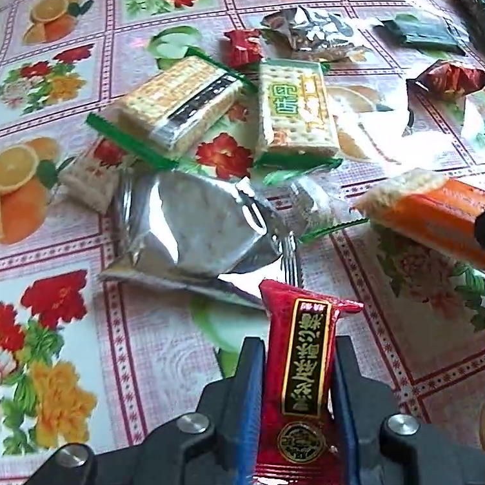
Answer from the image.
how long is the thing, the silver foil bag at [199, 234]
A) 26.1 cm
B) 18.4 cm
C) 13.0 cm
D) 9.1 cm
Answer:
D
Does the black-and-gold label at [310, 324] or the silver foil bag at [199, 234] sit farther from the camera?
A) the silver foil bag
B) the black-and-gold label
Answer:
A
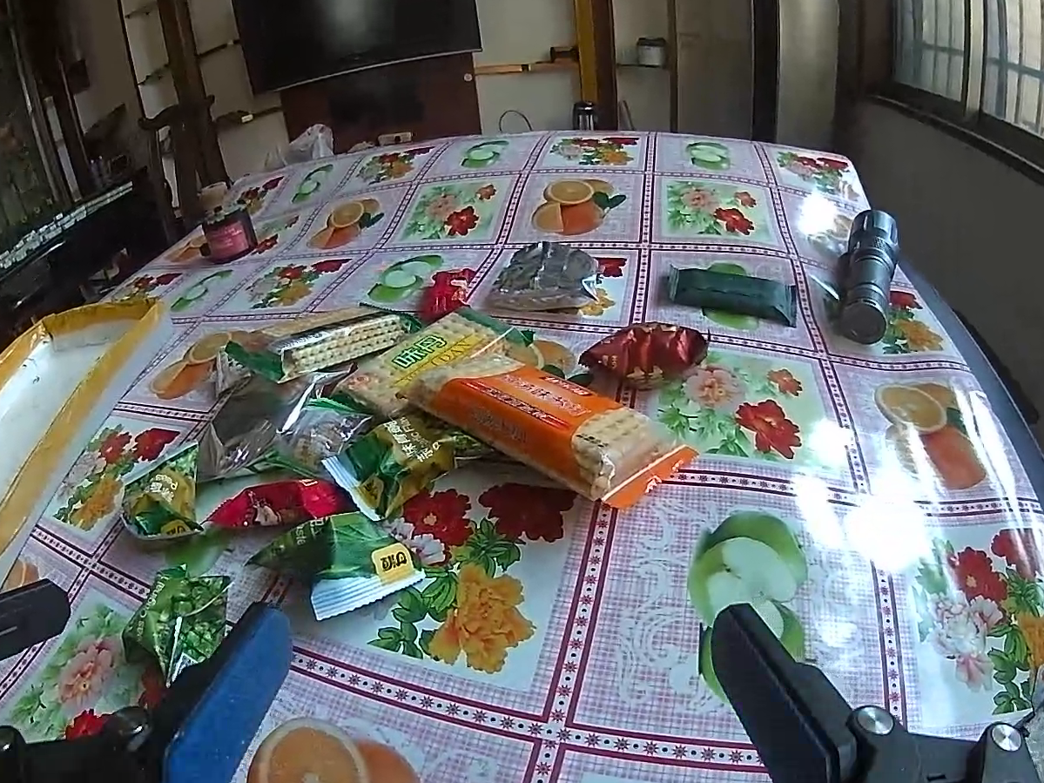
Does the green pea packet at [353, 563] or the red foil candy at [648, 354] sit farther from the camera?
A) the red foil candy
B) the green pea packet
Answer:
A
